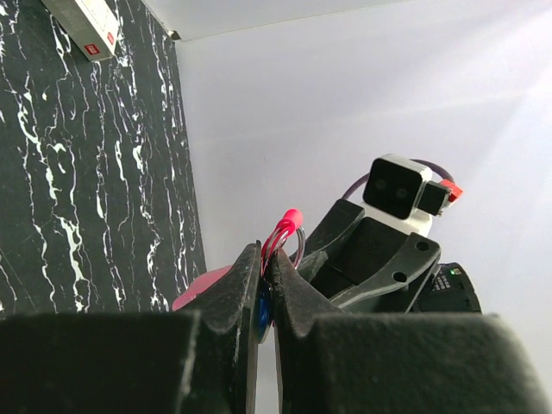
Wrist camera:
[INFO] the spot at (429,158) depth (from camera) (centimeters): 71
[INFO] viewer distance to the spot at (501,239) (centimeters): 68
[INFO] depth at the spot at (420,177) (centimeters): 25
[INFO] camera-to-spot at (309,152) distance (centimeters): 75
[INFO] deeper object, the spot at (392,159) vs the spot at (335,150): spot at (335,150)
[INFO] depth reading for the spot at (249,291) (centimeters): 9
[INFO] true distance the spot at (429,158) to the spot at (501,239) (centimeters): 22
